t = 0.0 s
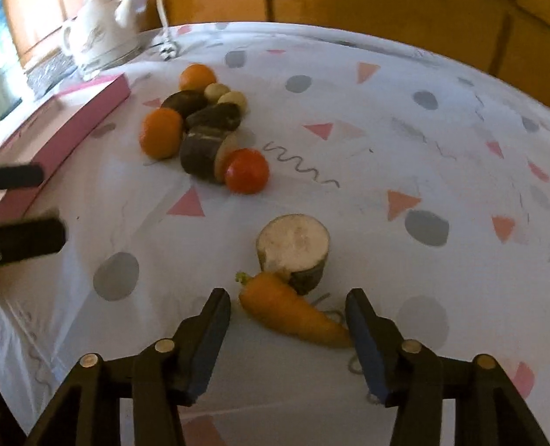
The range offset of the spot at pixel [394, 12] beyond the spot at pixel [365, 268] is 15 centimeters.
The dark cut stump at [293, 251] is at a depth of 11 centimeters.
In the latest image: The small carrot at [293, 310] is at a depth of 11 centimeters.
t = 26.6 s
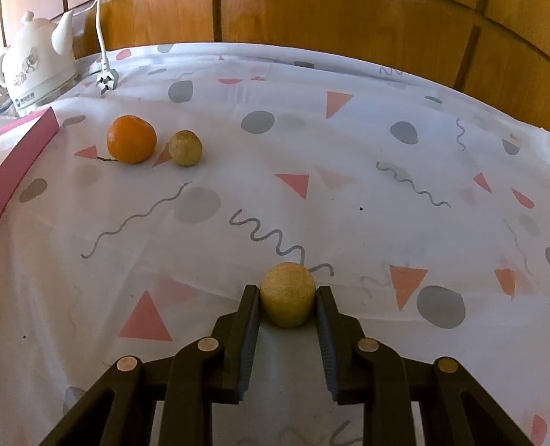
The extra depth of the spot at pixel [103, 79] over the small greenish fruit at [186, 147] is 11 centimeters.
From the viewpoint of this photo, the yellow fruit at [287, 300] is 11 centimeters away.
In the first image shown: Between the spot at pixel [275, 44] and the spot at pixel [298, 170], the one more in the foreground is the spot at pixel [298, 170].
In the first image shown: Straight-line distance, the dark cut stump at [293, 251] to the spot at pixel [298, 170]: 8 centimeters.
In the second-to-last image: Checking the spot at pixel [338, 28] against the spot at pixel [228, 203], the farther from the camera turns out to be the spot at pixel [338, 28].
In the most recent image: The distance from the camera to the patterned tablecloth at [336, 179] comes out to 18 centimeters.
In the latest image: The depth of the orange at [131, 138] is 17 centimeters.
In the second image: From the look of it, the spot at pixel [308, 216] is 16 centimeters from the camera.
